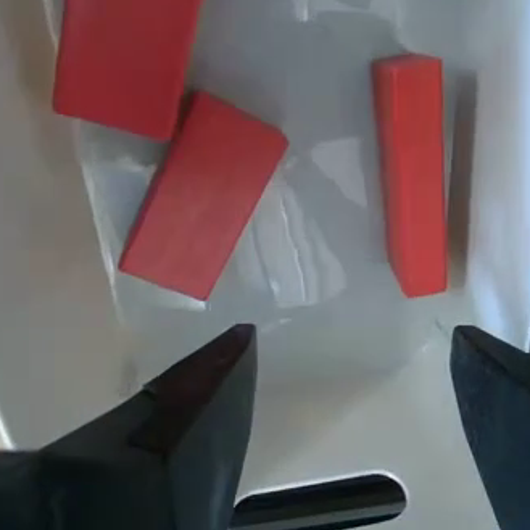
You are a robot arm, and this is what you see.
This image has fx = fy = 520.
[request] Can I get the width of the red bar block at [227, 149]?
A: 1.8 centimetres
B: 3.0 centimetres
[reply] B: 3.0 centimetres
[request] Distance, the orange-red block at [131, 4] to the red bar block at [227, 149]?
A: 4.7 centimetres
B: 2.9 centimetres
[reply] A: 4.7 centimetres
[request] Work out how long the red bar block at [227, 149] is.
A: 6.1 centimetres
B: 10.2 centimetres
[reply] A: 6.1 centimetres
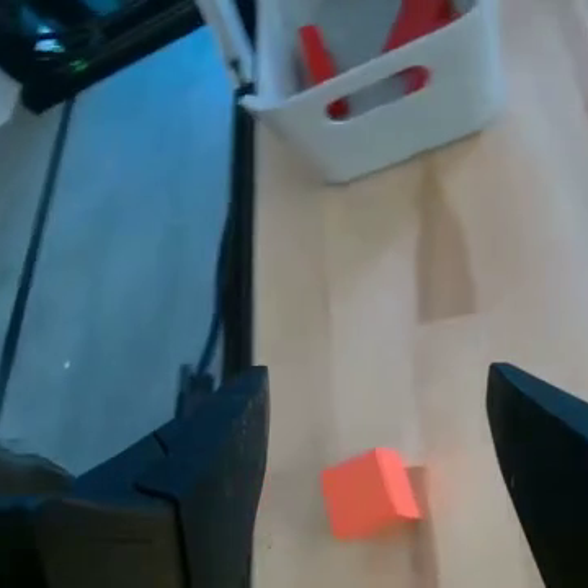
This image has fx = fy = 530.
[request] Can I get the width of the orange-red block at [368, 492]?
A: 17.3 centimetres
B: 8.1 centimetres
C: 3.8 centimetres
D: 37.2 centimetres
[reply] C: 3.8 centimetres
